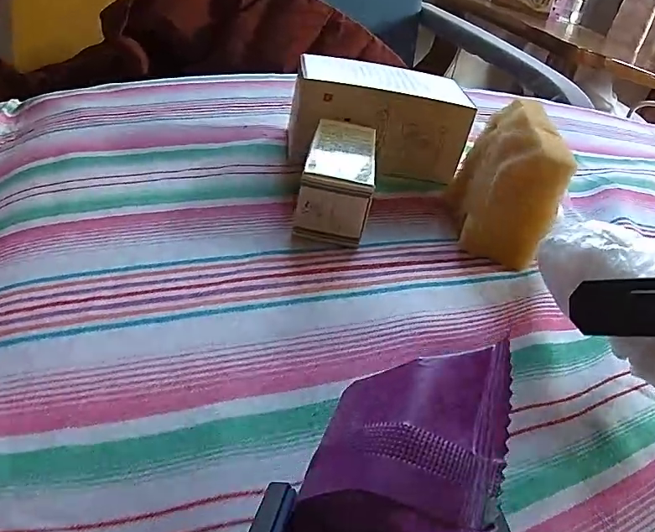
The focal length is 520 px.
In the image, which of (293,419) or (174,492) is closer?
(174,492)

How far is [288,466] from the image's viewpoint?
13.4 centimetres

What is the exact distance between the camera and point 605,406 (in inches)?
6.72

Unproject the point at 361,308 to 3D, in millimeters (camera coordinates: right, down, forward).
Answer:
(13, 16, 194)

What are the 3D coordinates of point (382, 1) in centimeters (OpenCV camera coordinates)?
(9.1, -51.0, 89.2)

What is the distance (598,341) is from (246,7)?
48.6cm

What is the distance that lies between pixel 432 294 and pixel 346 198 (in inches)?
2.08

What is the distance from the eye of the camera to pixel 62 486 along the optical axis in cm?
11.7

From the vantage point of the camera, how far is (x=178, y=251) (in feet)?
0.675

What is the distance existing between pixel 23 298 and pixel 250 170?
135 mm

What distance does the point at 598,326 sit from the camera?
15.0cm

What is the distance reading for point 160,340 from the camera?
0.165 metres

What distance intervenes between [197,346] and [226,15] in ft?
1.510

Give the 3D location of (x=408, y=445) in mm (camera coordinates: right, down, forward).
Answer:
(15, 34, 93)

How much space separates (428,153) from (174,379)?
0.193 metres

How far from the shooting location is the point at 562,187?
215 millimetres

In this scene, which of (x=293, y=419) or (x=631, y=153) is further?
(x=631, y=153)

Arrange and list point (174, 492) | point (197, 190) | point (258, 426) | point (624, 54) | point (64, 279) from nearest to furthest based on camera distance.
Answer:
point (174, 492)
point (258, 426)
point (64, 279)
point (197, 190)
point (624, 54)

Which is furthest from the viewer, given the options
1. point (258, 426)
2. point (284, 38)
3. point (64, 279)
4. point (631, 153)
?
point (284, 38)

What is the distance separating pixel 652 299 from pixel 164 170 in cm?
22.7

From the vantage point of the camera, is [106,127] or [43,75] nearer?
[106,127]

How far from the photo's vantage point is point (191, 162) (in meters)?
0.267

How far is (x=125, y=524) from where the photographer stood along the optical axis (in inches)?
4.42
